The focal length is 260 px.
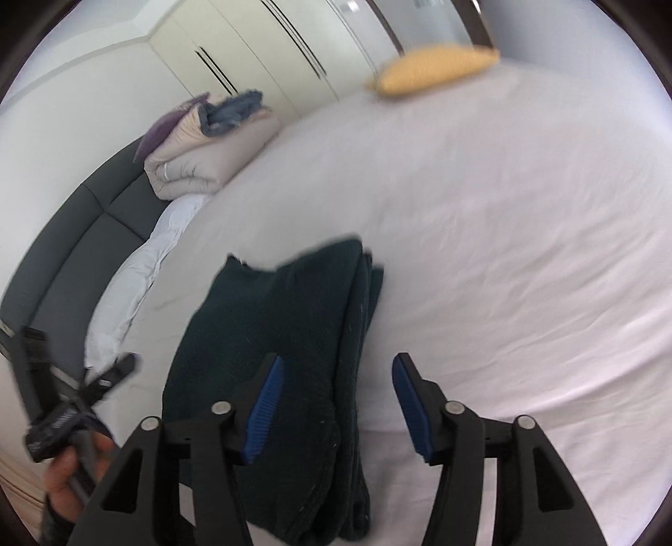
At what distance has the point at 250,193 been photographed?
69.9 centimetres

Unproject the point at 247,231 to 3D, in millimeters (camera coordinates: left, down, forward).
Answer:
(189, -121, 504)

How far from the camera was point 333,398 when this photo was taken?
0.147 metres

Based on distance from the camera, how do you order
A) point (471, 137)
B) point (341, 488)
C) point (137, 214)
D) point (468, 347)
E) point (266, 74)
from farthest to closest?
point (266, 74) → point (137, 214) → point (471, 137) → point (468, 347) → point (341, 488)

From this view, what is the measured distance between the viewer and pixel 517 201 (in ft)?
0.654

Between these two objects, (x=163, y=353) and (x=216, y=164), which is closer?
(x=163, y=353)

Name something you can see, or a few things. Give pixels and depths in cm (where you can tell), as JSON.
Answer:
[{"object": "white pillow", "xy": [139, 277], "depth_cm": 78.7}, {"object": "grey headboard", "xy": [76, 235]}]

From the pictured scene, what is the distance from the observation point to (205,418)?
0.225ft

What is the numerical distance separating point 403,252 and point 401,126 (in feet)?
1.271

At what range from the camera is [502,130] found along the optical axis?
0.281 m

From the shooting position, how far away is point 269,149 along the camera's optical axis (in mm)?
1096

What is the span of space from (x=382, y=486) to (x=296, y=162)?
72.3 cm

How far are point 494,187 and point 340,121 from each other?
725mm

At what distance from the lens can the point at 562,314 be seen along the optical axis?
12.6cm

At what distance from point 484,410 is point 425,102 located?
68.6 cm

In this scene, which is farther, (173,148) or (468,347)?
(173,148)

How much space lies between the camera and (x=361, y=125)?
23.73 inches

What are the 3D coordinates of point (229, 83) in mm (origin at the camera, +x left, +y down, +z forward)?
(1037, -1963, 1710)
